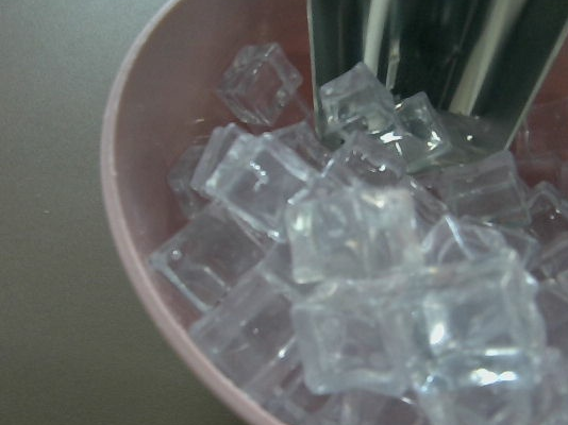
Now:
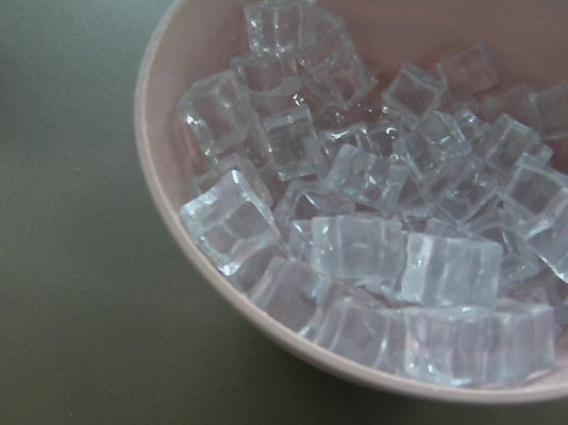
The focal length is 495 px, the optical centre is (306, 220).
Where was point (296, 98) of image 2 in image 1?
moved
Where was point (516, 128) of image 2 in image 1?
moved
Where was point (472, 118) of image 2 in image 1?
moved
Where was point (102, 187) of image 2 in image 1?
[74, 231]
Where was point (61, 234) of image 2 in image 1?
[25, 288]
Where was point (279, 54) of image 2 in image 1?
moved
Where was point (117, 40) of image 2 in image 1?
[93, 68]
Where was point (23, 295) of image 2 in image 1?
out of view
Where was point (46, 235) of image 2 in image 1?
[8, 289]
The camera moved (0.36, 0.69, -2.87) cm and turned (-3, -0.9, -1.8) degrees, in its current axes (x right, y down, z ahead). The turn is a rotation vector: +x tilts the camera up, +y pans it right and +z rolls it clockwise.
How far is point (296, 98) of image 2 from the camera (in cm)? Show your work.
Match in image 1: it moved, so can't triangulate
Depth ≈ 22.0 cm
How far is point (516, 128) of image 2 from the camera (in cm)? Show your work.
Match in image 1: it moved, so can't triangulate
Depth ≈ 21.1 cm
